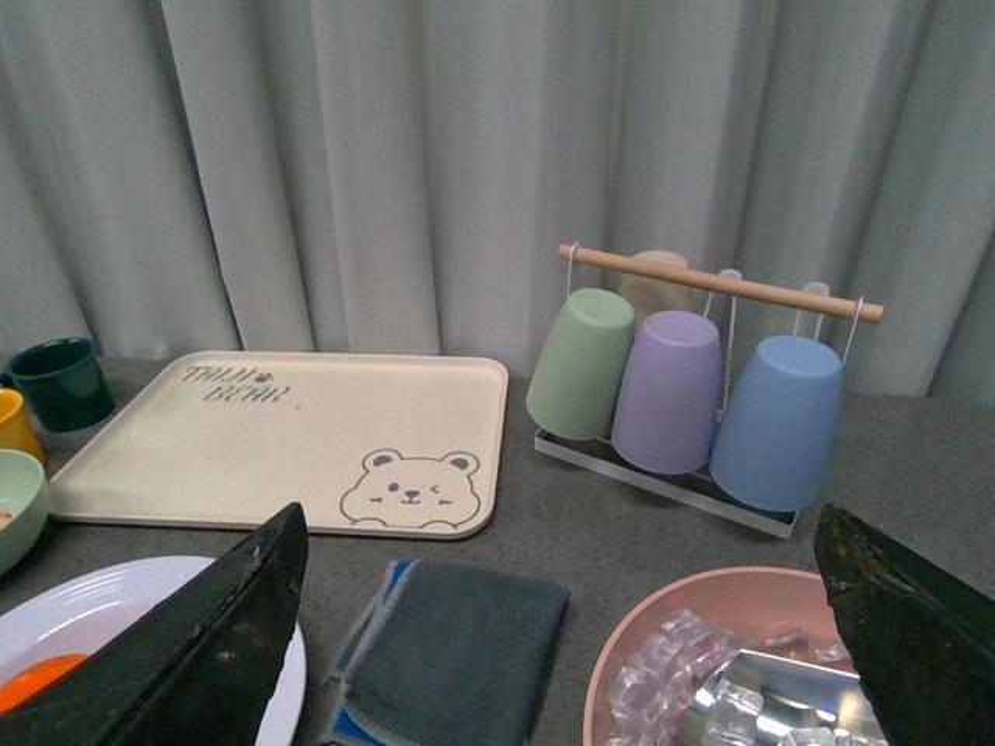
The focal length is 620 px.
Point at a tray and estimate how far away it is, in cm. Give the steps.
Pixel: (381, 442)
Opposite edges: (101, 431), (500, 450)
Size in pixels = sqrt((500 - 101)^2 + (450 - 431)^2) = 399 px
Actual size ≈ 39.0 cm
Distance = focal length * actual size / size in pixels = 620 * 39.0 / 399 = 60.6 cm
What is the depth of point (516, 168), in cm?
57.9
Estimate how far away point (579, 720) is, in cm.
35.6
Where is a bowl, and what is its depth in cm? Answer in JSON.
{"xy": [22, 473], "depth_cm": 49.1}
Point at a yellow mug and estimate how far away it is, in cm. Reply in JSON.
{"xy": [16, 426], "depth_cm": 53.4}
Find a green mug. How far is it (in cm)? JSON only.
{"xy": [56, 373], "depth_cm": 58.7}
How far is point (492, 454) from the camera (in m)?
0.569
